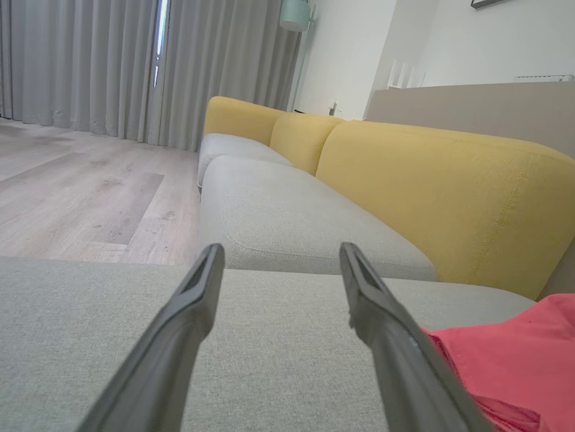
[request] Taking 10 cm as the threshold, is the red garment near [531, 360] beyond it from the camera? (Y/N)
[reply] Y.
[request] Along the viewing direction, how far away is the point at [203, 292], in cm? Tell me briefly.
[reply] The point at [203, 292] sits about 8 cm away.
[request] Calculate the distance from the grey cushion near [16, 336] to the red garment near [531, 360]. Report lengths in cm. Tell me briefly.
[reply] That's roughly 43 cm.
